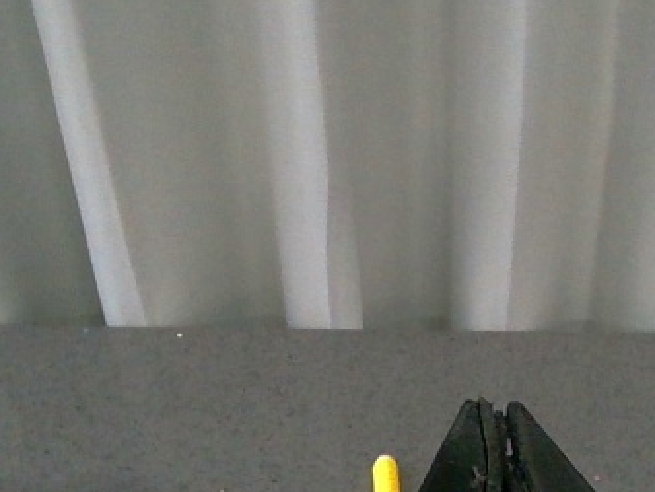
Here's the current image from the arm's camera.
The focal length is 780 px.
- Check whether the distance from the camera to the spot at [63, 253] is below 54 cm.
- No
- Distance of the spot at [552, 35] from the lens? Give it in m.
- 0.516 m
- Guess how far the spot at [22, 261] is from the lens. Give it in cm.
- 68.9 cm
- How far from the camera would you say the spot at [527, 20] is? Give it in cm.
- 50.4 cm
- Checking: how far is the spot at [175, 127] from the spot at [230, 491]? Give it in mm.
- 271 mm
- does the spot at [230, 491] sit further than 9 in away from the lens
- Yes
